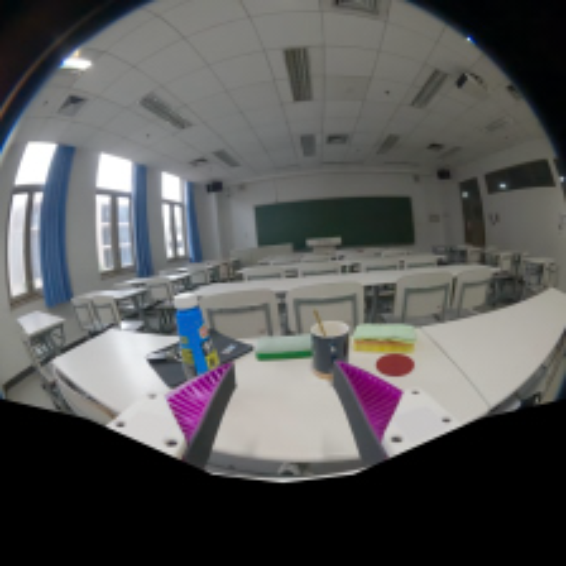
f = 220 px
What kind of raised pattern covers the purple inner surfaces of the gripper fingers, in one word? Ridges
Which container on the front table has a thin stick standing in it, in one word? Cup
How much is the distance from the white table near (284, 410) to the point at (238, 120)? The segment joining the white table near (284, 410) and the point at (238, 120) has a length of 3.91 metres.
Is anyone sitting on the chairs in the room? No, the chairs are all empty.
